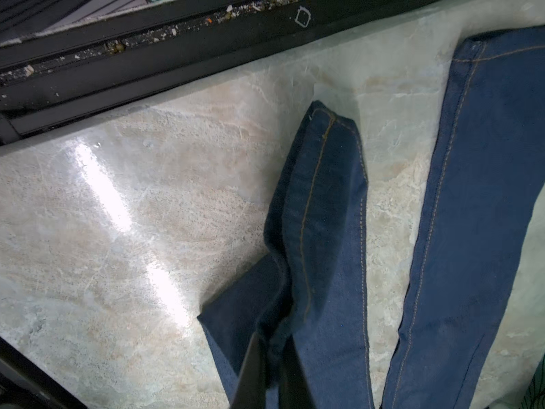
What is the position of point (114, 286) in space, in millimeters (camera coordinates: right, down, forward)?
(-123, 60, 176)

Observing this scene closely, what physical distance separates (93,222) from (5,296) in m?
0.082

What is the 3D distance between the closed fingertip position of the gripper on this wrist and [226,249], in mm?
104

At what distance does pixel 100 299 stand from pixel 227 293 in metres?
0.099

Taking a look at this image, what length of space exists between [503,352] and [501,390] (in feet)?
0.531

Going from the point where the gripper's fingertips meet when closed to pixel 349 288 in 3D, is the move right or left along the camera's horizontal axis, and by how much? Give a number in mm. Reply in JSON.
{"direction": "right", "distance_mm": 79}

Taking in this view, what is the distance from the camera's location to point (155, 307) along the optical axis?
19.2 centimetres

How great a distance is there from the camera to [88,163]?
0.142 meters

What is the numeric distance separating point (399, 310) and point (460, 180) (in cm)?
16.0

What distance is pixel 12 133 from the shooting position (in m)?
0.137

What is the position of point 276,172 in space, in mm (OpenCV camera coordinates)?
(3, -23, 178)

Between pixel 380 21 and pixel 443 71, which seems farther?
pixel 443 71

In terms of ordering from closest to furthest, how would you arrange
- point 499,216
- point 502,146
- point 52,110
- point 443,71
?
point 52,110, point 443,71, point 502,146, point 499,216

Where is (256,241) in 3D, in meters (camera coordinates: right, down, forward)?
(-0.014, 0.030, 0.196)

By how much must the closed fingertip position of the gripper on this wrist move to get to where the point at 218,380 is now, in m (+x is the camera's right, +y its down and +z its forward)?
(-0.058, 0.127, 0.151)

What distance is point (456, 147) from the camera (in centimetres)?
21.6

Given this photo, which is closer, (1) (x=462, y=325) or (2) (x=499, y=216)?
(2) (x=499, y=216)

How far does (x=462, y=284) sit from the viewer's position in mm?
297

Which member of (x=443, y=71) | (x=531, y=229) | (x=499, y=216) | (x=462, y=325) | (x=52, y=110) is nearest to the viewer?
(x=52, y=110)

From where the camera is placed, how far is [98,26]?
0.144 metres

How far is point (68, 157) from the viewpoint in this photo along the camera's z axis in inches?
5.45

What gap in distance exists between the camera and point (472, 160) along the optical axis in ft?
0.742

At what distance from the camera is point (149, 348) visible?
20.6cm

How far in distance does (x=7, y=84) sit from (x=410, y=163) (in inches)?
11.87

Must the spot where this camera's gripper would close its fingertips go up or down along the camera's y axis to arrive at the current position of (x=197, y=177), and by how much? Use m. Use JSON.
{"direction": "up", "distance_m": 0.070}

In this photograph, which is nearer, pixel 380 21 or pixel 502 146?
pixel 380 21

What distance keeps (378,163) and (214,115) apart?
0.141m
